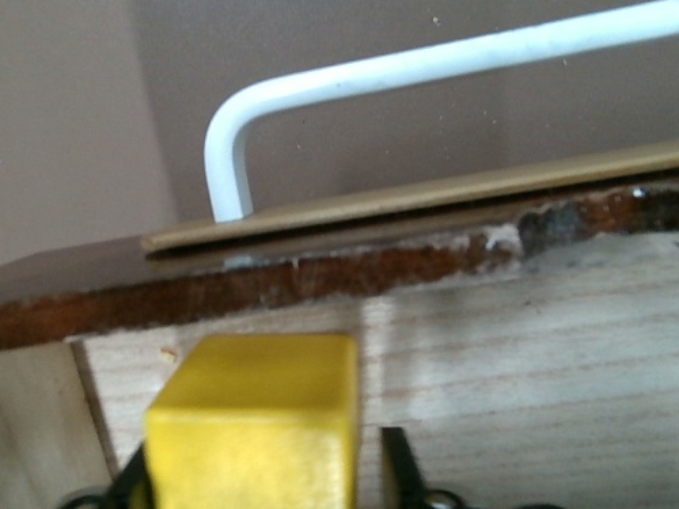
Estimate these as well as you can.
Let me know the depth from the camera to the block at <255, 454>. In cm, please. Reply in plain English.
It's roughly 11.9 centimetres from the lens.
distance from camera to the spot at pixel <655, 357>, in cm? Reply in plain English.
Estimated at 15.9 centimetres.
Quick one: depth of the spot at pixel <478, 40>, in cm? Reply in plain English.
It's 11.0 centimetres away.
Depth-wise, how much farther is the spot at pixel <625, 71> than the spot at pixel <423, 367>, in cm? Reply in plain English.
Roughly 7.5 centimetres farther from the camera.
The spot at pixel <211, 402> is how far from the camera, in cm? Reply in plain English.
About 12.3 centimetres from the camera.
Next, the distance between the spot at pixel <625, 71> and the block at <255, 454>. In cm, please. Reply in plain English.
It comes to 22.8 centimetres.
